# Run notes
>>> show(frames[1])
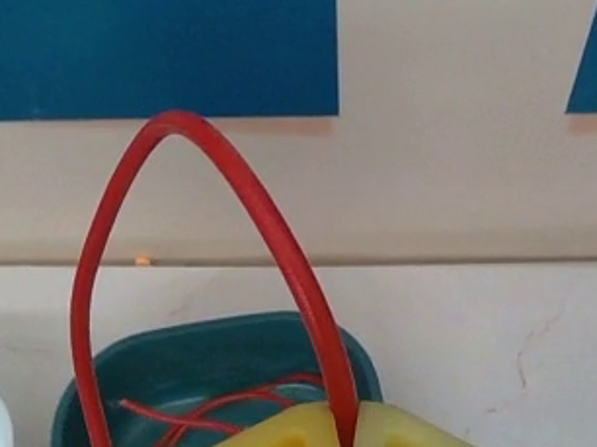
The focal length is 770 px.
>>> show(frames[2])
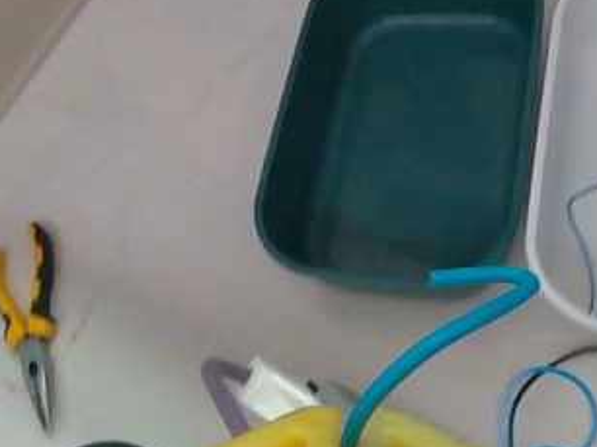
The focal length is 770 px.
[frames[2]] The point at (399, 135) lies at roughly 54.2 cm from the camera.
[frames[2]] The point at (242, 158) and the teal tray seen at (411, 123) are 13.1 cm apart.
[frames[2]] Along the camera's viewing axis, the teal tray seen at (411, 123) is 54.3 cm out.
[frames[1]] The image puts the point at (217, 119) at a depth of 42.3 cm.
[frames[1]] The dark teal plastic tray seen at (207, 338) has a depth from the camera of 42.3 cm.
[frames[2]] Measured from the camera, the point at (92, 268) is 59.1 cm away.
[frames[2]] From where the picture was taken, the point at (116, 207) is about 60.5 cm away.
